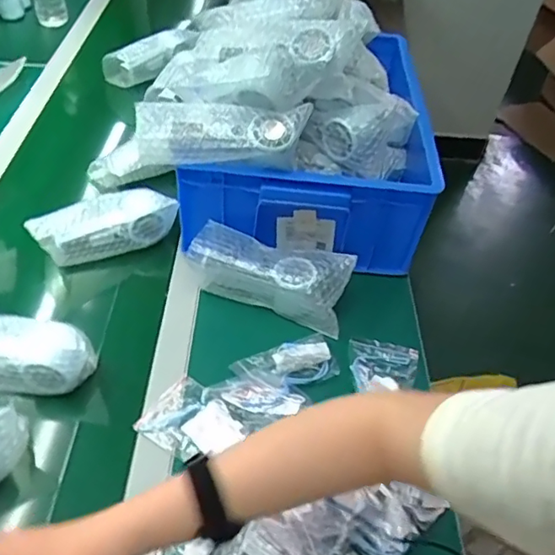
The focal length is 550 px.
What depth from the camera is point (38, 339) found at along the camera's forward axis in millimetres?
610

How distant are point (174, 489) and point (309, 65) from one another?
0.50 metres

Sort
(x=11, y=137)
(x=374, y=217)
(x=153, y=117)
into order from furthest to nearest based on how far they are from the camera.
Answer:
(x=11, y=137) > (x=374, y=217) > (x=153, y=117)

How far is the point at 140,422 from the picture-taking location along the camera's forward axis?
61.0 centimetres

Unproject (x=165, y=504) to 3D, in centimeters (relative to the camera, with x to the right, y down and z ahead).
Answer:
(-7.5, 15.3, 37.1)

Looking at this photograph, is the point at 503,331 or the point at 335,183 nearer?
the point at 335,183

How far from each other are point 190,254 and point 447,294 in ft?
3.92

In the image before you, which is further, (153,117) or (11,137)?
(11,137)

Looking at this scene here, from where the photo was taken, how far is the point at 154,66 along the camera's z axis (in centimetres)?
110.7

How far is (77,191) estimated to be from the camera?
1.36 m

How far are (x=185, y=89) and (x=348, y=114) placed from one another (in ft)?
0.74

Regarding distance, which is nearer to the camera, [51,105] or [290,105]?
[290,105]

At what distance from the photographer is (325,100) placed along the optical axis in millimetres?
703

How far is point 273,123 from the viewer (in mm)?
658

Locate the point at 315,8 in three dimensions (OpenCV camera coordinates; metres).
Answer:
(0.052, -0.363, 0.746)

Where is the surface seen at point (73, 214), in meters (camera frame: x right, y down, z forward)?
(-0.275, -0.085, 0.744)

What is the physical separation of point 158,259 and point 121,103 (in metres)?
0.45

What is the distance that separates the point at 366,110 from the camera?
27.68 inches

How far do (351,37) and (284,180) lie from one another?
19.2 centimetres

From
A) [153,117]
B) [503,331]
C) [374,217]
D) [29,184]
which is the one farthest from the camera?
[503,331]

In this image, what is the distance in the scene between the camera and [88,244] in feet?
2.50

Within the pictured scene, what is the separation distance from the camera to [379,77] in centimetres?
77.5

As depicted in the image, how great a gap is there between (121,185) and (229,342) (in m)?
0.32
